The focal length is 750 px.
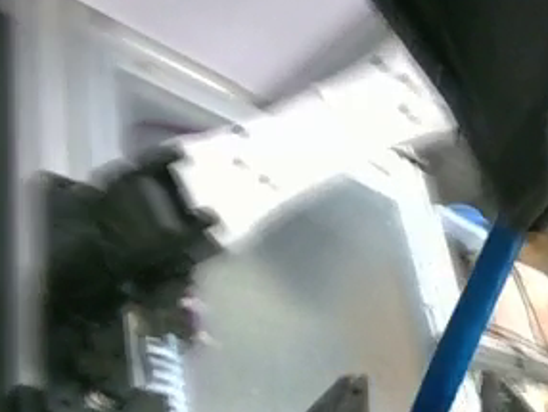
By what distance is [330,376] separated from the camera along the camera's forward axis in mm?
734

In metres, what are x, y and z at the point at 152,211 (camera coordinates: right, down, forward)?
(-0.072, 0.005, 0.484)

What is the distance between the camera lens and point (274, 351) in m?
0.699

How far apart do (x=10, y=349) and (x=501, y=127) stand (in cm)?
49.0

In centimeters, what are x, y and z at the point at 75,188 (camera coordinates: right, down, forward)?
(-15.4, -1.2, 64.1)

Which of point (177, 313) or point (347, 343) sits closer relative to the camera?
point (177, 313)

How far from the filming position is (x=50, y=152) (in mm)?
653

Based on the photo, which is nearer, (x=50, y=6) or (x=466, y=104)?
(x=466, y=104)

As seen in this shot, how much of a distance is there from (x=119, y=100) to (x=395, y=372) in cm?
39.5

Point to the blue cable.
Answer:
(455, 342)

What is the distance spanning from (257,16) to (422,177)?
397 millimetres

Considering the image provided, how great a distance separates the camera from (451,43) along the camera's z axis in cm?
11.9

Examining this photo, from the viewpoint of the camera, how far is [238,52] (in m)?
0.852

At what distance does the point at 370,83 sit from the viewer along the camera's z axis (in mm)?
501

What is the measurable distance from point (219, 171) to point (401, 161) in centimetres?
62.5

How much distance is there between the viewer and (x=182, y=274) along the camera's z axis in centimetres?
51.0

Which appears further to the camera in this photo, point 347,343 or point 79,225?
point 347,343

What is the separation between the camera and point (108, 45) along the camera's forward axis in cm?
77.4
